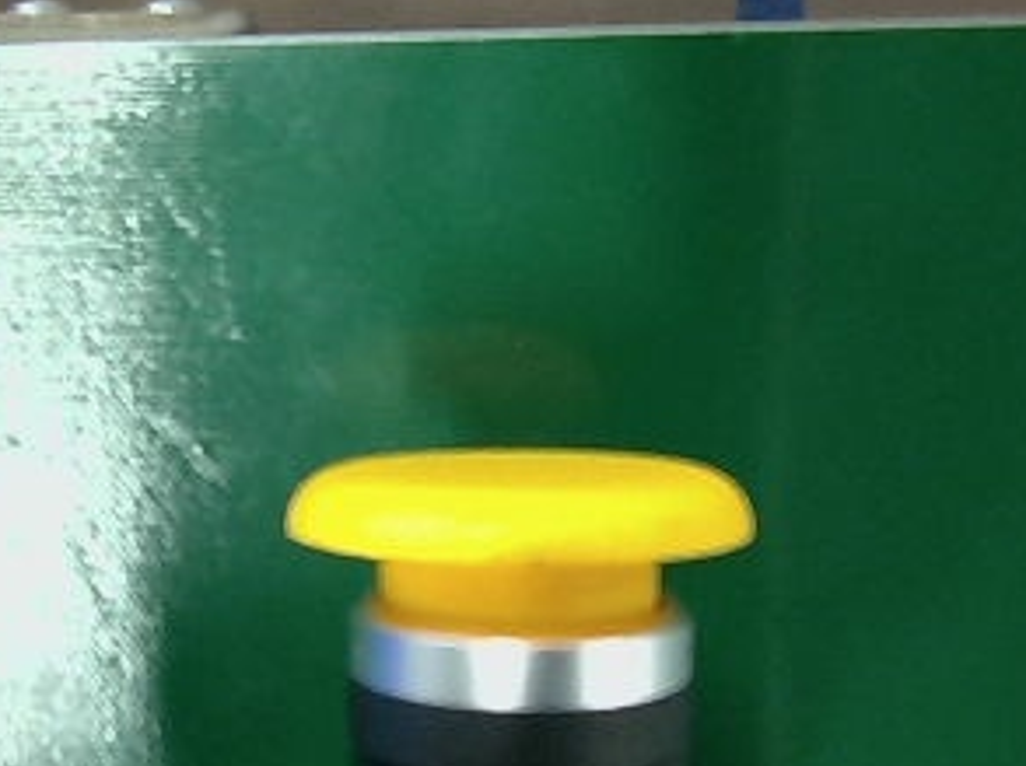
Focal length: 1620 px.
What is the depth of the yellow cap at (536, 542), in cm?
14.8
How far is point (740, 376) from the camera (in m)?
0.18
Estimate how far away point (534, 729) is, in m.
0.14
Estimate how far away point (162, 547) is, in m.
0.18
